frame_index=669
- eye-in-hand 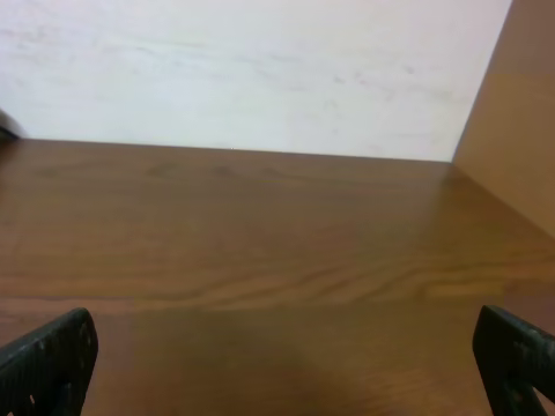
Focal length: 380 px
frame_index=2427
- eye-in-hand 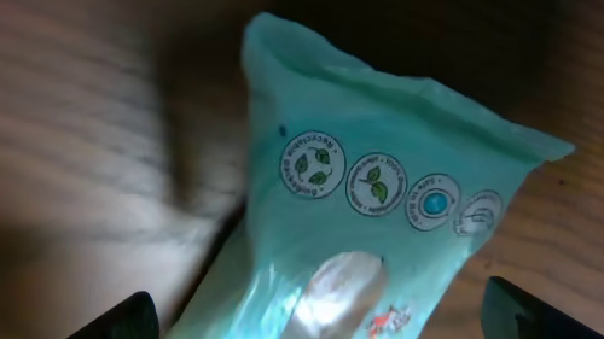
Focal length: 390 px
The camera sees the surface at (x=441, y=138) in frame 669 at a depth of 67 cm.
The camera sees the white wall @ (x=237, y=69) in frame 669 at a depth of 54 cm.
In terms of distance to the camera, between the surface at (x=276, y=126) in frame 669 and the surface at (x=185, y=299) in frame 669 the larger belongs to the surface at (x=276, y=126) in frame 669.
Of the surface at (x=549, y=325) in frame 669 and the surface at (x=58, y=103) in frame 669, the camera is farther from the surface at (x=58, y=103) in frame 669.
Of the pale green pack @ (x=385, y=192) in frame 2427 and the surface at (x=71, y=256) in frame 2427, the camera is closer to the pale green pack @ (x=385, y=192) in frame 2427.
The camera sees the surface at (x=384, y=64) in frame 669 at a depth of 58 cm.
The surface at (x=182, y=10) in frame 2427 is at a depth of 10 cm.
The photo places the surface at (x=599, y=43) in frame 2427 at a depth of 12 cm.
